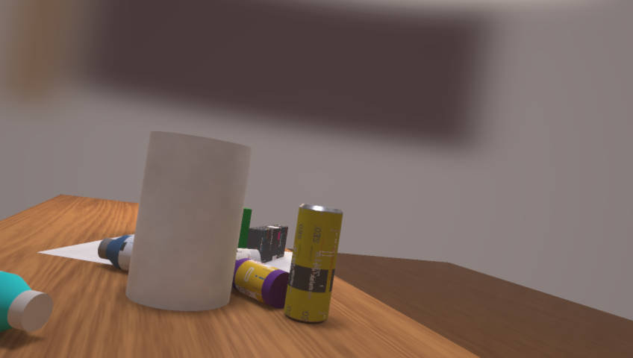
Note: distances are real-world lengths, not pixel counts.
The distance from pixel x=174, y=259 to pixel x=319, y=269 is 16.0 centimeters.
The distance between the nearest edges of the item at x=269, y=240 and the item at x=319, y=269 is 26.3 centimeters.
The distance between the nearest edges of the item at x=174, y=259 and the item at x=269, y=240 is 20.4 centimeters.
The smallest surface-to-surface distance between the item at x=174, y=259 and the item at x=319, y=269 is 7.0 centimeters.
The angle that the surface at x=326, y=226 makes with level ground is 90°.
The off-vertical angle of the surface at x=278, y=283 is 0°.
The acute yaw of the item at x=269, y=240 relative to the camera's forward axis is 15°.
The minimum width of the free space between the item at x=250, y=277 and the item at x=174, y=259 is 0.7 centimeters.
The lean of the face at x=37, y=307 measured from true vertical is 0°.
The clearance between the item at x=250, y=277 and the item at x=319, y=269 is 1.0 centimeters.
